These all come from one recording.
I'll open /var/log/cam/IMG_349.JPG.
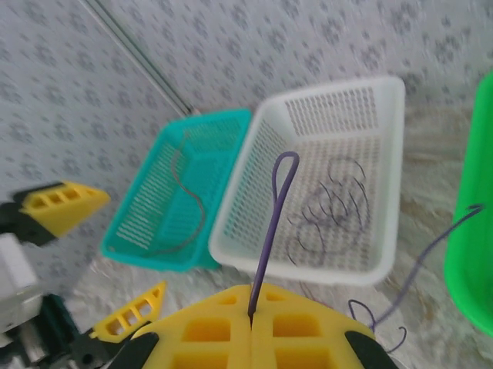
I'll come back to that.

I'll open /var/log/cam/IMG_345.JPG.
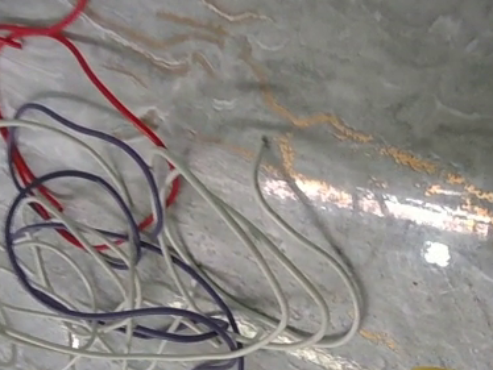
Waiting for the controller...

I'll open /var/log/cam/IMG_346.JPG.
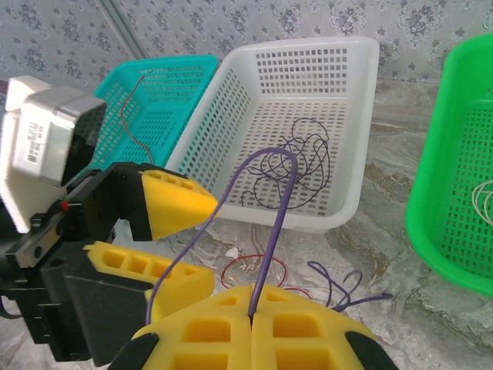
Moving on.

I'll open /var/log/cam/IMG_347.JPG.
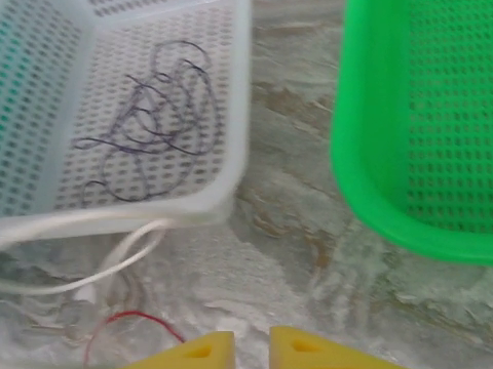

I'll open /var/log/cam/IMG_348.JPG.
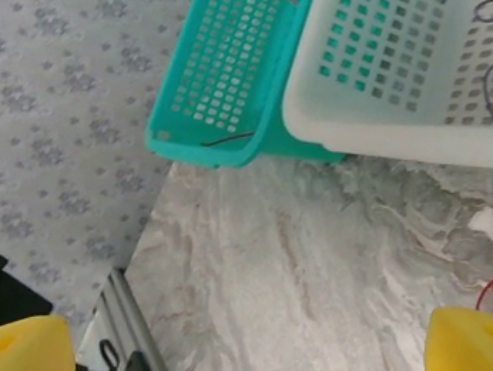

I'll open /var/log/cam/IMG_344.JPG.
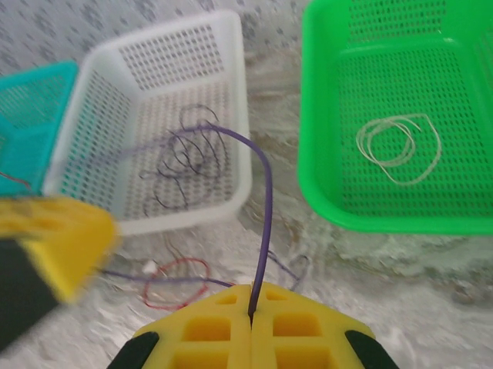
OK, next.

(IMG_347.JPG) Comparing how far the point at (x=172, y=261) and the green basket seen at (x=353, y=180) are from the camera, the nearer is the green basket seen at (x=353, y=180).
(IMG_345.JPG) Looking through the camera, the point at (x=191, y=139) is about 14 cm away.
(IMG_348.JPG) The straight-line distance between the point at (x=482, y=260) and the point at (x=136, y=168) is 61 cm.
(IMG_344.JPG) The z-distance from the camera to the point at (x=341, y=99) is 45 cm.
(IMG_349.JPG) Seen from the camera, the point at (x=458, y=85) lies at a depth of 51 cm.
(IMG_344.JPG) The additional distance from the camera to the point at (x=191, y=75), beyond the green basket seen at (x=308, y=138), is 21 cm.
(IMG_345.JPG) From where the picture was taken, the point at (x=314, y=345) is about 15 cm away.
